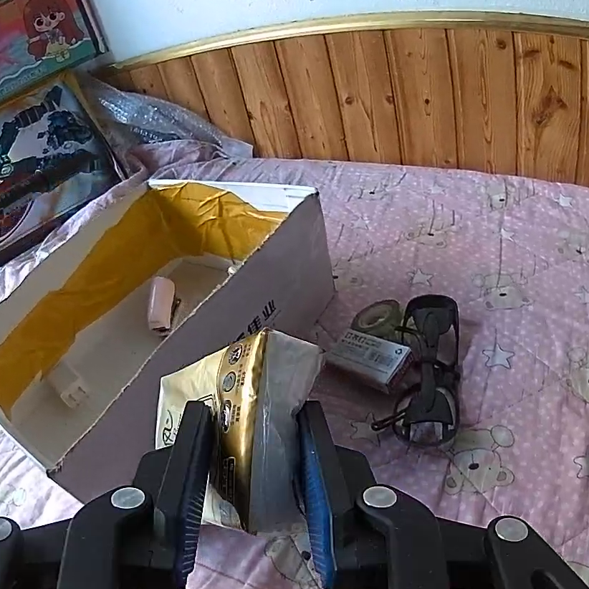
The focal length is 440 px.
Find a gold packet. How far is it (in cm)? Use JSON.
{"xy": [251, 400], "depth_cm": 10.6}
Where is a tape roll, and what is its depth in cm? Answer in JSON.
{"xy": [377, 315], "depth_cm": 39.1}
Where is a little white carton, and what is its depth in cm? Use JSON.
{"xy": [370, 362], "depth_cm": 34.1}
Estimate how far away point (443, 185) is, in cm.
55.2
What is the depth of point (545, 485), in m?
0.235
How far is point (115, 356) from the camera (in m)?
0.455
